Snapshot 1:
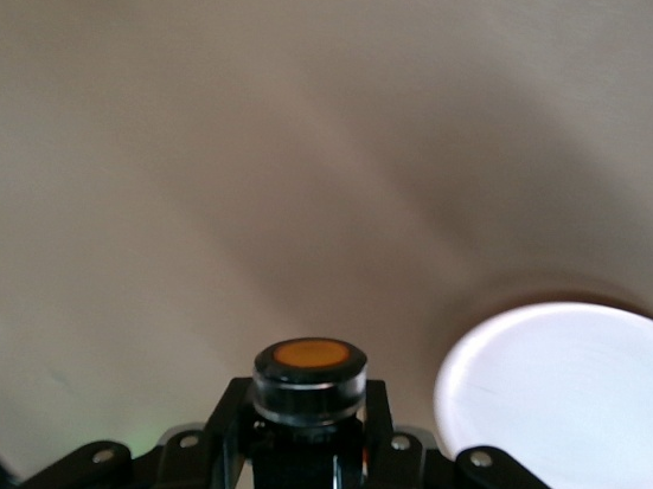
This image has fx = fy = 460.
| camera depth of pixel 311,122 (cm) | 34 |
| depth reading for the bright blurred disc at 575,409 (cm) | 32 |
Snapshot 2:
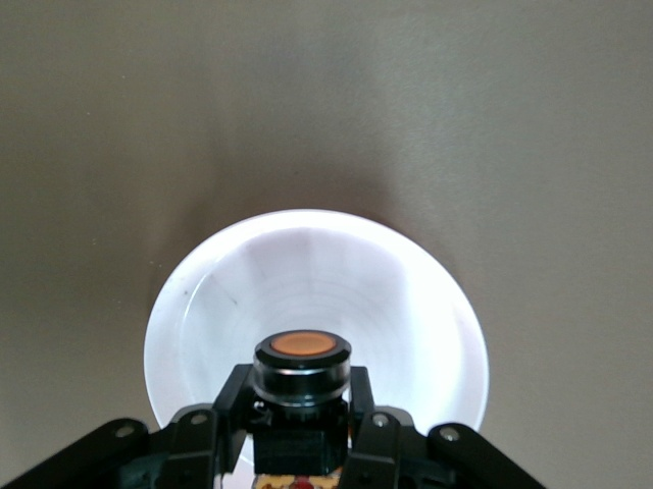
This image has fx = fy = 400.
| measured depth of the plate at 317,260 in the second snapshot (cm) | 21 |
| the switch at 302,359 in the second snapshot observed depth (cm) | 13 |
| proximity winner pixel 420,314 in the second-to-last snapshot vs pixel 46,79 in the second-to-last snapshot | pixel 420,314 in the second-to-last snapshot |
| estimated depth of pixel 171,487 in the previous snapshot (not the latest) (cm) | 10 |
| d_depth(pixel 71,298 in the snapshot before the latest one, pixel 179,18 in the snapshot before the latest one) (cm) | 16 |
